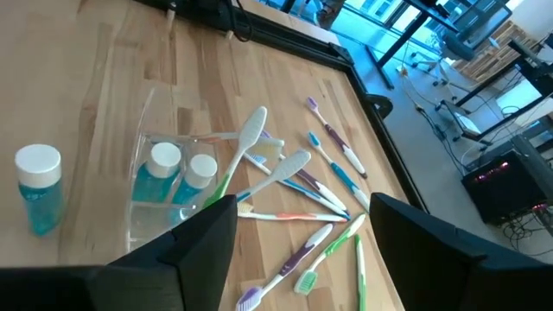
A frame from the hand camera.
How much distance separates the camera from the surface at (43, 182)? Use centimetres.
18.1 centimetres.
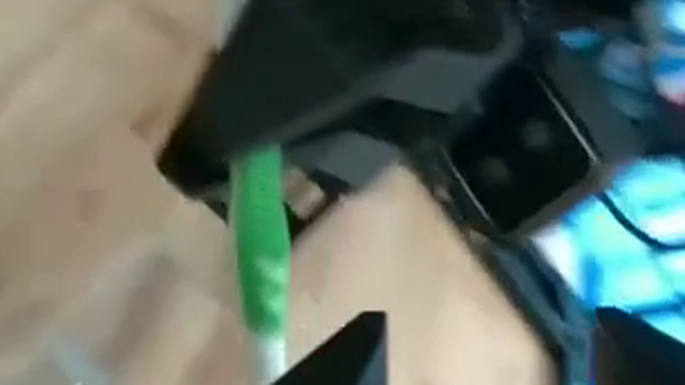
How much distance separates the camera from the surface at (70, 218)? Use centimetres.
31.3 centimetres.
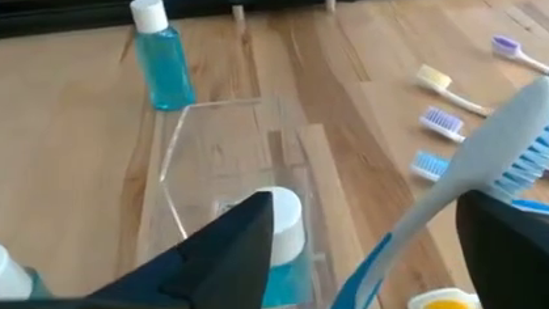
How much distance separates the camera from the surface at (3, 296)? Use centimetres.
16.3 centimetres.
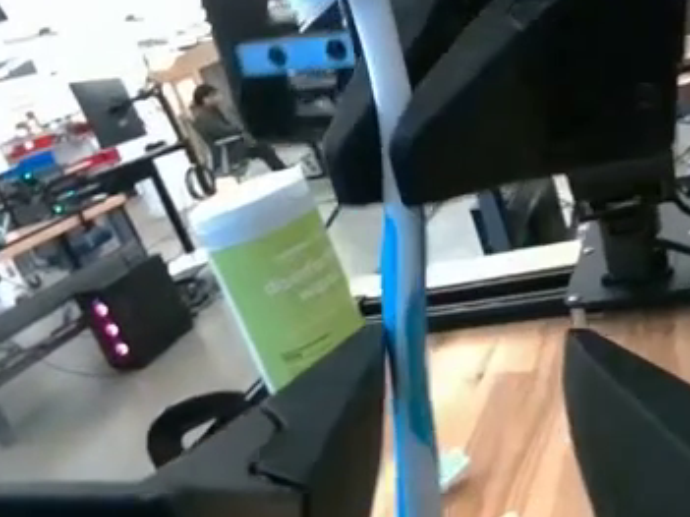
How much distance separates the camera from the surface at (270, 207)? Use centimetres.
56.5 centimetres.
